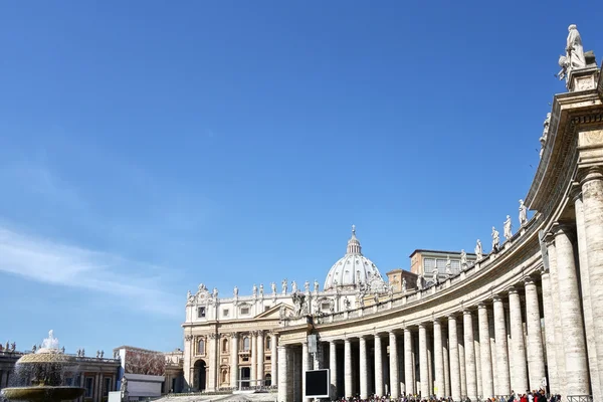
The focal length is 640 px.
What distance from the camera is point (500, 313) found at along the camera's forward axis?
4081 centimetres

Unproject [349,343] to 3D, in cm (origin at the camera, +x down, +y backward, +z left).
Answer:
(1494, -6725, -502)

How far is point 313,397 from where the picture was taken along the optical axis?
6650cm

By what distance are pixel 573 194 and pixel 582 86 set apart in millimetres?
3502

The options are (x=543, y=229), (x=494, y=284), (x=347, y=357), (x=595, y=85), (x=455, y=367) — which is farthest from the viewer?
(x=347, y=357)

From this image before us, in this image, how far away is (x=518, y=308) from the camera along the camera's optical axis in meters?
38.0

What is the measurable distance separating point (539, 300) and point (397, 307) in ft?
71.5

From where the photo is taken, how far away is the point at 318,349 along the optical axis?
229 ft

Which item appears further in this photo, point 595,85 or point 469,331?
point 469,331

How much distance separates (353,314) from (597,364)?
4977cm

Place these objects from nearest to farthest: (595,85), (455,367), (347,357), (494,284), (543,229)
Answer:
(595,85), (543,229), (494,284), (455,367), (347,357)

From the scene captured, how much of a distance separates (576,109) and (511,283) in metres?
20.8

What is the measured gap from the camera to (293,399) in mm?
70688

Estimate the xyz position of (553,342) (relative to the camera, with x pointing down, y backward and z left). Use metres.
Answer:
(6.64, -30.09, -11.84)

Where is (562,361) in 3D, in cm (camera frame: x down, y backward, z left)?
(644, -2570, -1047)

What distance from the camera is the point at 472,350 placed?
46.6 metres

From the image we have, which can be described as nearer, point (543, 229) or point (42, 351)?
point (543, 229)

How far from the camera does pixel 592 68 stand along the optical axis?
805 inches

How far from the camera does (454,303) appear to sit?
4931 centimetres

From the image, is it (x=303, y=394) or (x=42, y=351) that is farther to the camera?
(x=303, y=394)

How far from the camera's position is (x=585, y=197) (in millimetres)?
19797

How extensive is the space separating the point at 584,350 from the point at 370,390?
48355 mm

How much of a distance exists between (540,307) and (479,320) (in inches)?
177
